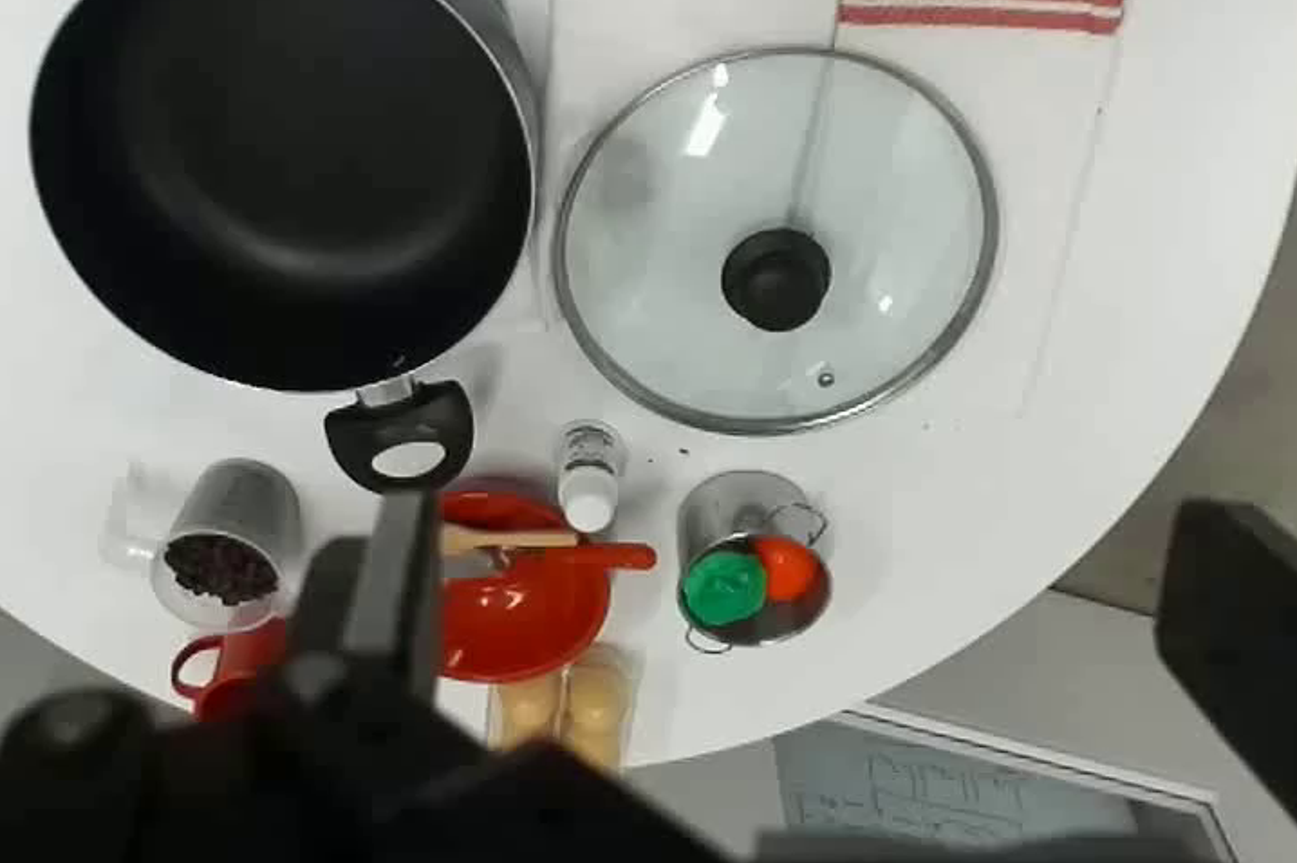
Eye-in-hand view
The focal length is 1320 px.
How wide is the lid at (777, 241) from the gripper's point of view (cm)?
about 24.9 cm

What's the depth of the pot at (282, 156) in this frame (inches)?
about 28.9 in

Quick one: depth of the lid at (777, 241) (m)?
about 0.732 m

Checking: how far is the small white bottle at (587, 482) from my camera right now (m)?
about 0.801 m

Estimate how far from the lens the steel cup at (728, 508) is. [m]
about 0.851 m

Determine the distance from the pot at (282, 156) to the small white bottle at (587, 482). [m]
about 0.261 m

